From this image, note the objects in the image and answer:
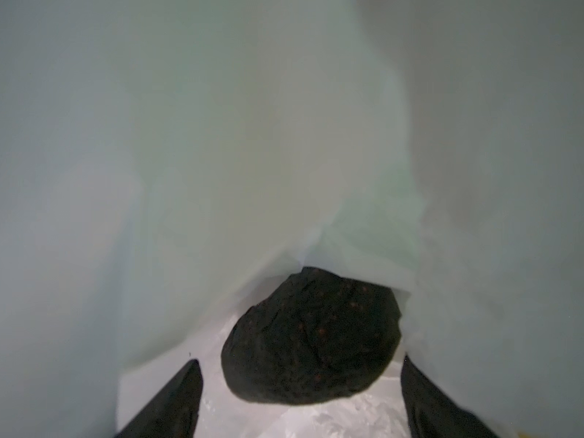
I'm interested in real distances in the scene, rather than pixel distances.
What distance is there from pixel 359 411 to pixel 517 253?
0.113 metres

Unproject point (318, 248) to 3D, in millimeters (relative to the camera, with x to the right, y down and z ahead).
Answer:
(16, 17, 146)

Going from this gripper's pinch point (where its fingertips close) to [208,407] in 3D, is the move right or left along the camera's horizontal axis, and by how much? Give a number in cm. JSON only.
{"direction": "left", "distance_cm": 5.6}

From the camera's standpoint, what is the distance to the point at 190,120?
180 millimetres

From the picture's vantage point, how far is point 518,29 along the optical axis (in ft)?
0.406

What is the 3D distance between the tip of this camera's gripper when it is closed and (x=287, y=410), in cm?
7.5

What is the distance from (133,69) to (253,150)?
0.406ft

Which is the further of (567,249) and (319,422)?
(319,422)

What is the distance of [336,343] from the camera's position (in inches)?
4.17

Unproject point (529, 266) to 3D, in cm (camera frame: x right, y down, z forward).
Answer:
(11.6, 2.2, 11.6)

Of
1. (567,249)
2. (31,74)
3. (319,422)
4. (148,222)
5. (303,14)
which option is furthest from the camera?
(31,74)

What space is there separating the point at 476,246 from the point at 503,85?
78 millimetres

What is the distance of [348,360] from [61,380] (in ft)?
0.812

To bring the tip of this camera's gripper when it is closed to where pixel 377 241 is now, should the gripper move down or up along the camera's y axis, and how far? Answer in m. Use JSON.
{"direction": "up", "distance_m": 0.042}

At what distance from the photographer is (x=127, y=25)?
0.666 ft

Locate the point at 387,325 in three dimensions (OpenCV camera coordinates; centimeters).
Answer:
(4.4, 4.5, 11.0)

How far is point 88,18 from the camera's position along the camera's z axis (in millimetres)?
217

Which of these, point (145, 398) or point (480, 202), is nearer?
point (480, 202)

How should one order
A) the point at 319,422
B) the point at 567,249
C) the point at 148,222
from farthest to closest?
the point at 148,222 → the point at 319,422 → the point at 567,249

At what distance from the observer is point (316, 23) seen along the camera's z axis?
15.6cm

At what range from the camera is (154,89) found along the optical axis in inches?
7.53

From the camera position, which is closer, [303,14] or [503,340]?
[503,340]

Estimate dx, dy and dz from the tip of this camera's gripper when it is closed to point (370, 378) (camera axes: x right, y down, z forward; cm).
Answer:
(3.3, 1.1, 1.2)

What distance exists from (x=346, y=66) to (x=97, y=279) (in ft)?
0.763

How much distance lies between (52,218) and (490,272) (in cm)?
32.1

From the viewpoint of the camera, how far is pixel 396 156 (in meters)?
0.137

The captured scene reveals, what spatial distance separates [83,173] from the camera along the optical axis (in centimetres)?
20.9
